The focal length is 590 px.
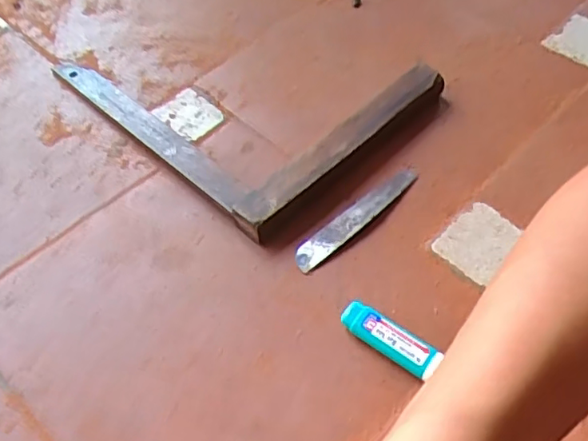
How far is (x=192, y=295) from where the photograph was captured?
46.4cm

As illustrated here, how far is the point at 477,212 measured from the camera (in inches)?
20.03

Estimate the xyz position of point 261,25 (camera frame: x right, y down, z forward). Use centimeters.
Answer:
(-3.5, -20.9, 63.5)

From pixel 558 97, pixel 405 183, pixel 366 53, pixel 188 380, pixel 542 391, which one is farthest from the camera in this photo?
pixel 366 53

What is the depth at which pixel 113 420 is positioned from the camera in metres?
0.41

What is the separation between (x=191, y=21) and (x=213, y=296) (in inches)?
14.34

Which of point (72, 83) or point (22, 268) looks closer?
point (22, 268)

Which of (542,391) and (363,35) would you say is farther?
(363,35)

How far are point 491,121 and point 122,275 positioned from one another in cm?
37.0

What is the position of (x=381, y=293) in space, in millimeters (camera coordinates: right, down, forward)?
(69, 58, 467)

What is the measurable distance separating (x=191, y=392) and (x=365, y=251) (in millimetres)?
176

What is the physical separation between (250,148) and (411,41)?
0.776 feet

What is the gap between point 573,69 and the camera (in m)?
0.62

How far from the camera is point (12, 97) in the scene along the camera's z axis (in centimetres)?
61.2

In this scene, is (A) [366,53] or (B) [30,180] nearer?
(B) [30,180]

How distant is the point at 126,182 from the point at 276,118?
159mm

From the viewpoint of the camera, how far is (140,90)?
61.2 centimetres

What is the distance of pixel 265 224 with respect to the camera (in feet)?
1.58

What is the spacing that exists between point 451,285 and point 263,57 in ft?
1.03

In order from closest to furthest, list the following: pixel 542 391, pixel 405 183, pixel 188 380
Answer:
1. pixel 542 391
2. pixel 188 380
3. pixel 405 183

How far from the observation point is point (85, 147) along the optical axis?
1.837 feet

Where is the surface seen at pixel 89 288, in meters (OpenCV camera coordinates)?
(-0.163, 0.054, 0.474)

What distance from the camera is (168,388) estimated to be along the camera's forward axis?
42.5cm
